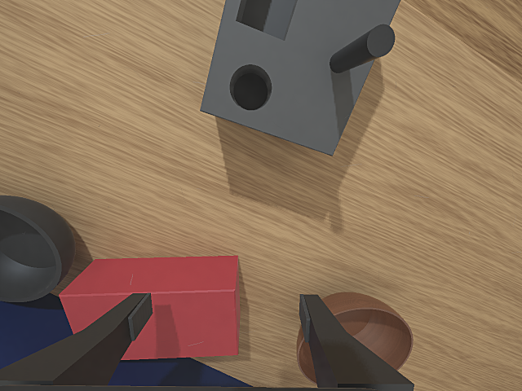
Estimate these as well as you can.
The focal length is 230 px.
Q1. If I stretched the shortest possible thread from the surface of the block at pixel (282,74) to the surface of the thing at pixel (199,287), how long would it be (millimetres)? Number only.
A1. 92

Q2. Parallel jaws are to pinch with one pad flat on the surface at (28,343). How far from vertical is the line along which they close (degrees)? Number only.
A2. 90

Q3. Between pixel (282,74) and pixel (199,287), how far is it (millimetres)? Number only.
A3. 123

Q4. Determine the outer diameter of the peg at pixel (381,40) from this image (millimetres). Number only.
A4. 8

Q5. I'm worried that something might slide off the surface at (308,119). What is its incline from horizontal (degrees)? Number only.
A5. 0

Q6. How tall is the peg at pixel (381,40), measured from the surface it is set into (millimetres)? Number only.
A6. 32

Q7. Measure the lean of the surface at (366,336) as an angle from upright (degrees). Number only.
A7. 41

